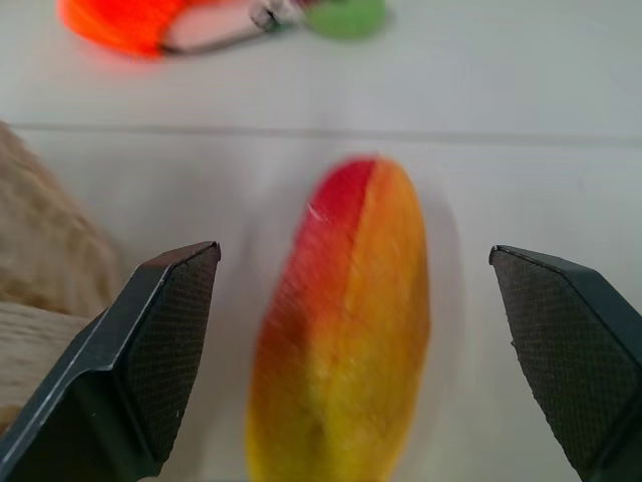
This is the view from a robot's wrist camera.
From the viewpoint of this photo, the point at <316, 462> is 9 cm away.
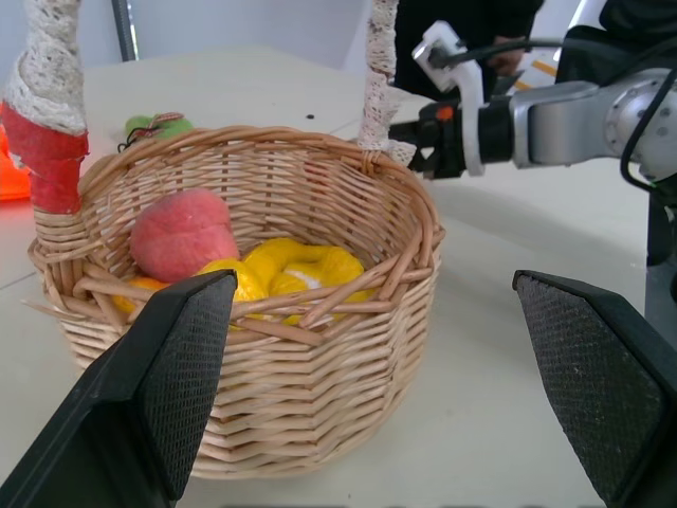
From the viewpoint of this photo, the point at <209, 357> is 8 cm away.
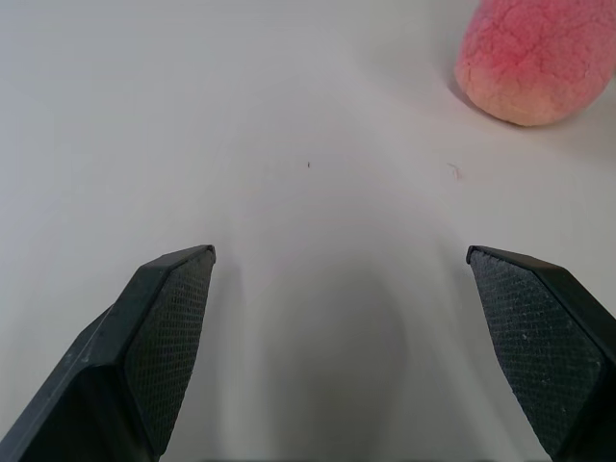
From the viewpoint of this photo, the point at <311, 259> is 12 cm away.
